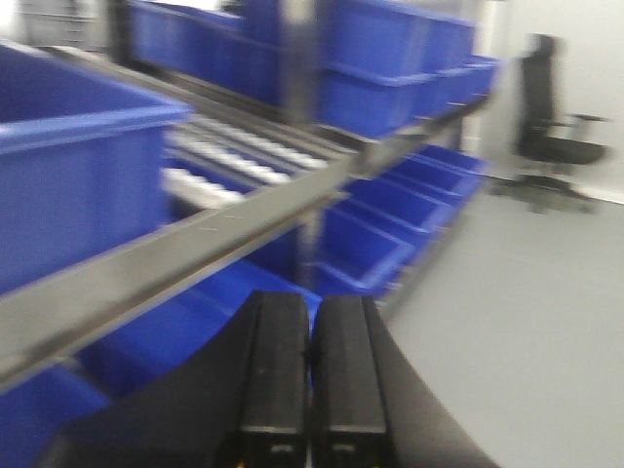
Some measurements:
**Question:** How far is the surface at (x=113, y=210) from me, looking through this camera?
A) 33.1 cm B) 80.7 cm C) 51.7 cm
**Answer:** C

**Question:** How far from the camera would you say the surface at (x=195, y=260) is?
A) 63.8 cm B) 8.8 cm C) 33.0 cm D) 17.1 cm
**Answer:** A

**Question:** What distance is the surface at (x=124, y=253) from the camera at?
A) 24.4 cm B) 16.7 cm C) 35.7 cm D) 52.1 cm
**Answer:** D

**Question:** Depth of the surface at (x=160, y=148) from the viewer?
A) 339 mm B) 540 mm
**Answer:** B

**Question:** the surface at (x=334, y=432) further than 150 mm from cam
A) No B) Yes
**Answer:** A

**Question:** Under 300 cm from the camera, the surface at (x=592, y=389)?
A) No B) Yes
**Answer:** B

